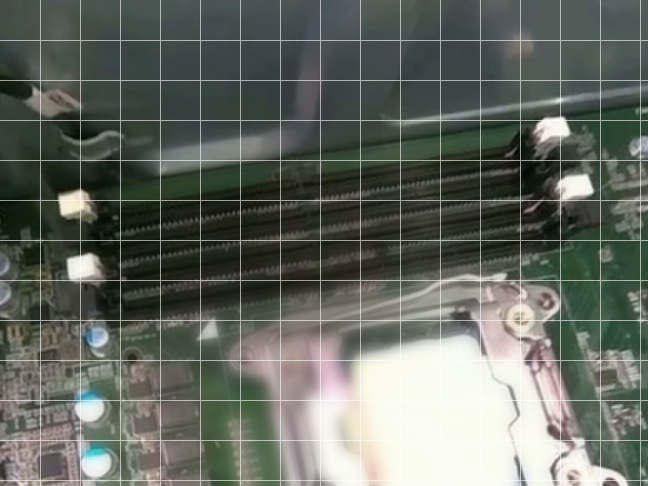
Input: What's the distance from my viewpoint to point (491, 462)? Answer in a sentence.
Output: That's 6.9 in.
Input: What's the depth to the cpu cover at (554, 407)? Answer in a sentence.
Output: The camera is 7.4 in from the cpu cover at (554, 407).
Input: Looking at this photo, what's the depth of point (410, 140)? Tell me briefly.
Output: 8.7 in or so.
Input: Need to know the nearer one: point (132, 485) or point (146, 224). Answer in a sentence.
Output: Point (132, 485) is nearer.
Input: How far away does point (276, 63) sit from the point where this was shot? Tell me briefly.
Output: About 6.9 in from the camera.
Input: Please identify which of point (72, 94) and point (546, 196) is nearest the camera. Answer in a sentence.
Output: That would be point (72, 94).
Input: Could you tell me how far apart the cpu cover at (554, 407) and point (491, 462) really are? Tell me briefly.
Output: roughly 1.0 in
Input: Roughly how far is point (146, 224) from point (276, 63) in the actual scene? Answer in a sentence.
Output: That's roughly 2.4 in.
